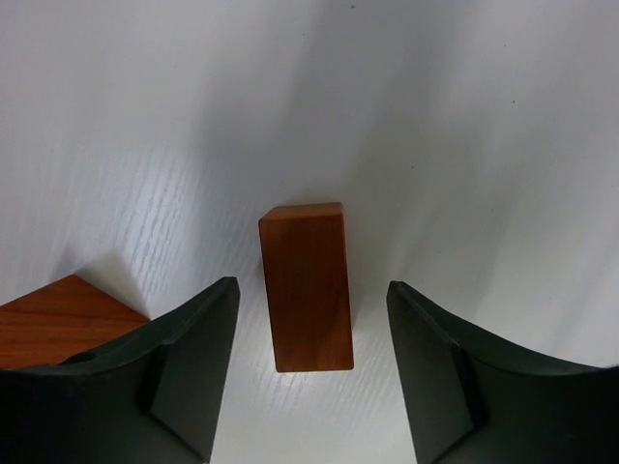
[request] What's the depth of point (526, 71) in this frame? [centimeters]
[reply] 13.9 cm
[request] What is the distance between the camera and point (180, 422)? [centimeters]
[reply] 8.9 cm
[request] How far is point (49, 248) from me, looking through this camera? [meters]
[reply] 0.168 m
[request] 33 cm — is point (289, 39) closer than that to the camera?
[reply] yes
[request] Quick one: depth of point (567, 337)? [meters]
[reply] 0.161 m
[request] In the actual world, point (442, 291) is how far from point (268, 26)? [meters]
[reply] 0.126 m
